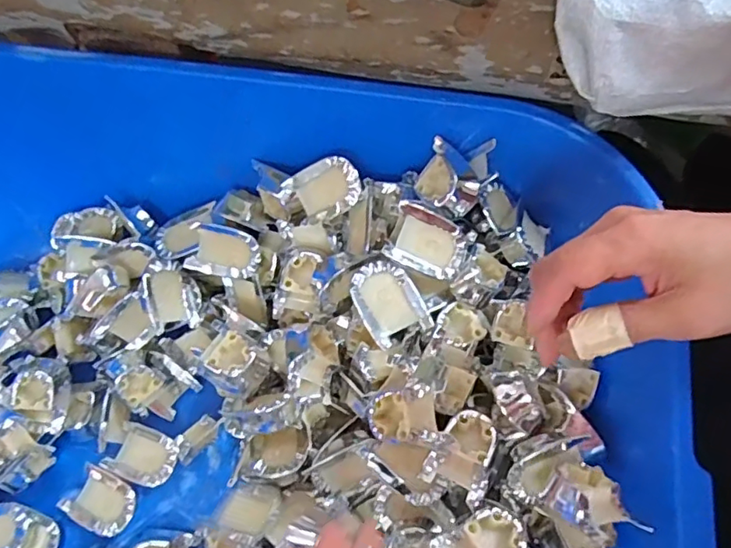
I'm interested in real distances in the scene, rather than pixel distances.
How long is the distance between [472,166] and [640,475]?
0.216 metres

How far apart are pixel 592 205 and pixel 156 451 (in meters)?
0.373

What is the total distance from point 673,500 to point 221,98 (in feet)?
1.243

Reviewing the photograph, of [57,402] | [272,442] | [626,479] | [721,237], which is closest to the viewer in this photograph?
[721,237]

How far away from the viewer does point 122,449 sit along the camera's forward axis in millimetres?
446

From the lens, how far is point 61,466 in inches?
17.94

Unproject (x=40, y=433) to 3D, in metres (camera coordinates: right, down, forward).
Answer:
(-0.250, 0.123, 0.435)

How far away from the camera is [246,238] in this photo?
0.414 meters

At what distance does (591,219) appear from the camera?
0.386 m

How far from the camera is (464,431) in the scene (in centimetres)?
34.2

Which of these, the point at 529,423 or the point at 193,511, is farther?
the point at 193,511

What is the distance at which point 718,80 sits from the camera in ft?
1.066

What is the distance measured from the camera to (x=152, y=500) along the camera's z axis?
1.473 feet

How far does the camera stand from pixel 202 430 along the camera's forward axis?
43.2cm

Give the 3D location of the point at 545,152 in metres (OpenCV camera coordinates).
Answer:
(0.122, -0.083, 0.383)

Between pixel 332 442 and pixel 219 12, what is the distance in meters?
0.288

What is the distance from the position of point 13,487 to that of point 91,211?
22.3 cm

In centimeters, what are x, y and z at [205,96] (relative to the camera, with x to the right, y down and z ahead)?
(-11.2, -12.5, 39.7)

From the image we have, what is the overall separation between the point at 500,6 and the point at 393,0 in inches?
2.45

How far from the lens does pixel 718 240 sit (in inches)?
9.57

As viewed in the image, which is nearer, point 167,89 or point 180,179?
point 167,89

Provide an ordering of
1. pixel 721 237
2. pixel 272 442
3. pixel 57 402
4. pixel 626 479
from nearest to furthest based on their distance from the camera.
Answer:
pixel 721 237 < pixel 626 479 < pixel 272 442 < pixel 57 402

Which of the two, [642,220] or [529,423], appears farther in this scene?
[529,423]
